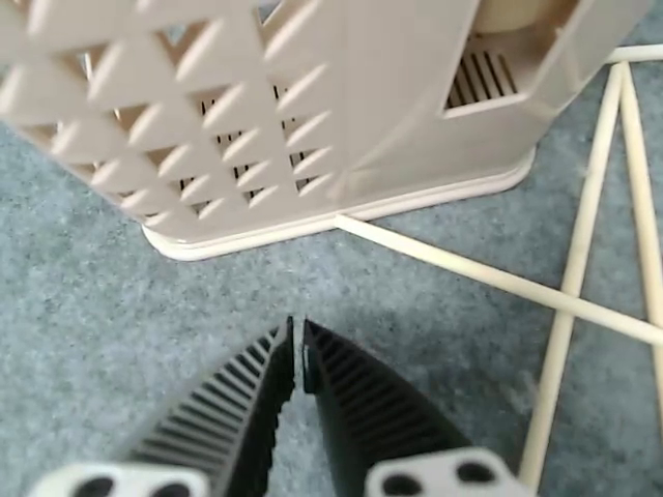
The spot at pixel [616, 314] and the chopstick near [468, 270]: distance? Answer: 4.9 cm
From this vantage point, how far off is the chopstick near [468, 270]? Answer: 16.1 cm
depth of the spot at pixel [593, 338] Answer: 15.4 cm
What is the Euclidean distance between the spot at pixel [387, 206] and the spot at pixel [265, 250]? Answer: 4.7 cm
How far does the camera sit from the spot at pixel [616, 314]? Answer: 15.4 cm
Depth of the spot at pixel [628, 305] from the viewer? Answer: 15.6 cm
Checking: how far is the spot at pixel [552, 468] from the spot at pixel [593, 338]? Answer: 4.3 cm
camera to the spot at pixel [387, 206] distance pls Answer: 17.0 cm
